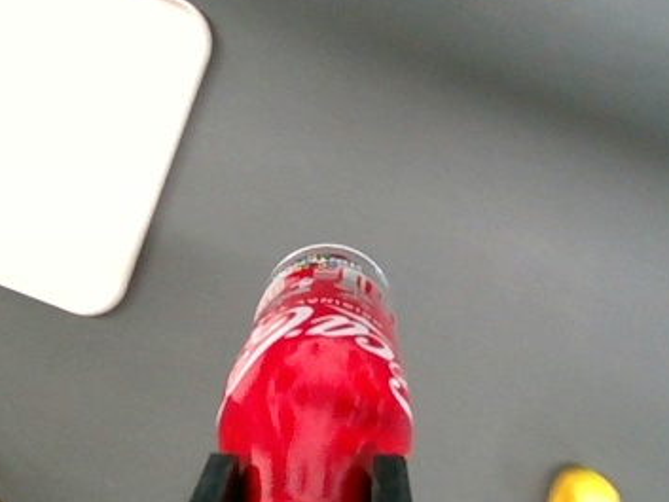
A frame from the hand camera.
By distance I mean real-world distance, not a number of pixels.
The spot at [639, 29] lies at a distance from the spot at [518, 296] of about 23 centimeters.
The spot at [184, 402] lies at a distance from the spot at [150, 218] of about 16 centimeters.
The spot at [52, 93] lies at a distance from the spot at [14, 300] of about 17 centimeters.
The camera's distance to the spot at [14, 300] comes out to 61 centimeters.
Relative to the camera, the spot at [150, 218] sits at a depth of 60 centimeters.
